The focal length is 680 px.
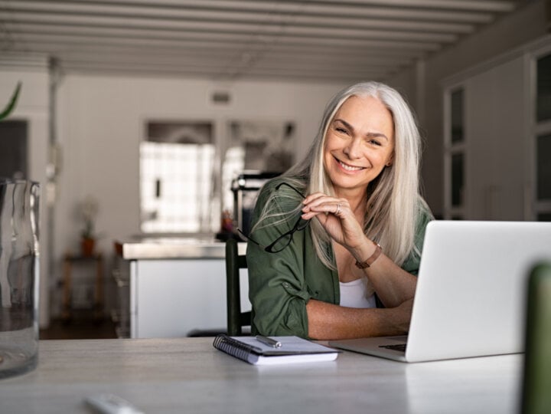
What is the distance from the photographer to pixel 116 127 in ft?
28.9

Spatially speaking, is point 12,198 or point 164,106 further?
point 164,106

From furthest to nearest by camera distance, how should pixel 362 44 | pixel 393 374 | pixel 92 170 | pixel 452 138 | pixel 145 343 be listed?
pixel 92 170 → pixel 362 44 → pixel 452 138 → pixel 145 343 → pixel 393 374

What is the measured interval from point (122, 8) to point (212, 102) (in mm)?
3049

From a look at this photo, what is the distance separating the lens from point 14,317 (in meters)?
1.14

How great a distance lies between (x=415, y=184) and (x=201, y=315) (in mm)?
1379

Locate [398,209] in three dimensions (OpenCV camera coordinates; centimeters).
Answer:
(35, 1, 194)

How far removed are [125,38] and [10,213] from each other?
6295 mm

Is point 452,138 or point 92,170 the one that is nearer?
point 452,138

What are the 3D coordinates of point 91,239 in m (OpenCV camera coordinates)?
(-2.26, 0.40, 8.37)

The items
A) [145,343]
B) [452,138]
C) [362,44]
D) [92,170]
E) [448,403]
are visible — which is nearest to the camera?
[448,403]

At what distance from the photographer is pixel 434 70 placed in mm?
7711

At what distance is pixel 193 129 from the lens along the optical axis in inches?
350

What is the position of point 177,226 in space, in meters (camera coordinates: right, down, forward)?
(-1.28, 0.26, 8.95)

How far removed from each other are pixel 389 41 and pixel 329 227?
5.81m

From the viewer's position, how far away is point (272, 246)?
1.75 metres

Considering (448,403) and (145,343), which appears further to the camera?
(145,343)

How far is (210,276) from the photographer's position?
3020mm

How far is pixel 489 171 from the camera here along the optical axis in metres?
5.39

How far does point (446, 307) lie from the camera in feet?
4.00

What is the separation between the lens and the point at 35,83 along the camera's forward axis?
7.77 metres

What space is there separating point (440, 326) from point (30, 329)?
0.73 metres

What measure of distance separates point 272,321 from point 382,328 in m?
0.28
